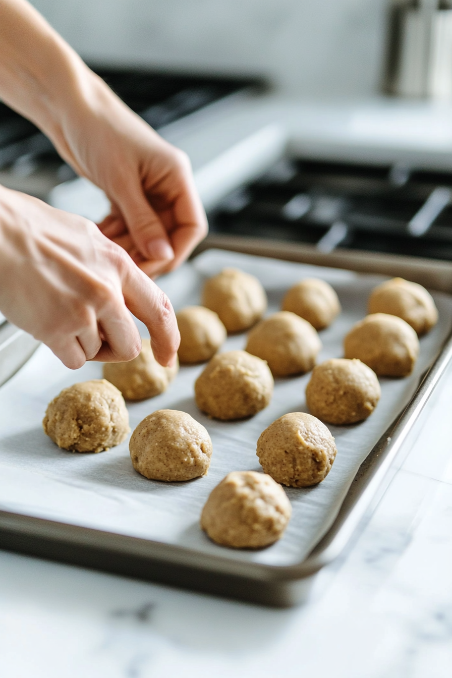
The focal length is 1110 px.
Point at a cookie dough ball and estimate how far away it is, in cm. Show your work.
Location: (246, 511)
Edge pixels: (201, 520), (289, 502)
Apparent size = √((289 − 201)² + (520 − 502)²) = 90 px
Physical size ≈ 4.4 cm
Distance from the camera = focal length × physical size ÷ apparent size = 1110 × 4.4 ÷ 90 = 54.3 cm
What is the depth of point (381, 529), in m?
0.545
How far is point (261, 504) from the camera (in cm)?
53.9
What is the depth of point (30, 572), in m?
0.527
